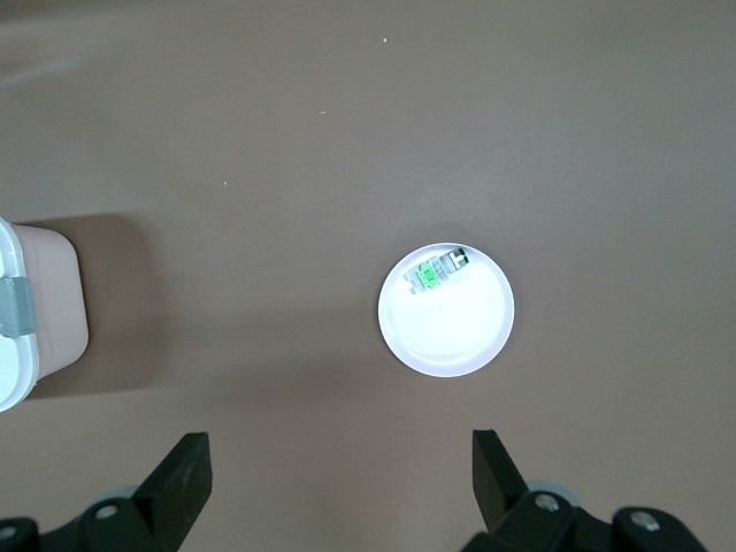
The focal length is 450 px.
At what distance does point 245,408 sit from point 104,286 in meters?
0.271

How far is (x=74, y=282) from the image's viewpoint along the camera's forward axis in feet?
2.015

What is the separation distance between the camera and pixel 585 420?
0.626 m

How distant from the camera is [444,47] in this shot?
59.8cm

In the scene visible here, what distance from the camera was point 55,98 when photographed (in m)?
0.623

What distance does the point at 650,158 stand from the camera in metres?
0.597

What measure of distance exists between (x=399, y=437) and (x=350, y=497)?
116 millimetres

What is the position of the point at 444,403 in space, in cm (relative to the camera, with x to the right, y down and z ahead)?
(10.5, 17.8, 63.2)

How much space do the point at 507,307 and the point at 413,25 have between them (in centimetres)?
40.4

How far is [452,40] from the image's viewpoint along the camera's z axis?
597 millimetres

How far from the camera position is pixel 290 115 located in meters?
0.613

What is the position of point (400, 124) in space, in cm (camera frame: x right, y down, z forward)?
(4.1, -20.9, 60.8)

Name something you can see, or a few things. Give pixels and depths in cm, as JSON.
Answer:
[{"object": "pink plate", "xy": [460, 334], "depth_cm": 62.1}]

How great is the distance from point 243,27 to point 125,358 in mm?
499

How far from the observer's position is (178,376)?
25.39 inches

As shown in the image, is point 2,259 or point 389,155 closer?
point 2,259

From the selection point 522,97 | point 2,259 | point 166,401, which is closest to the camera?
point 2,259
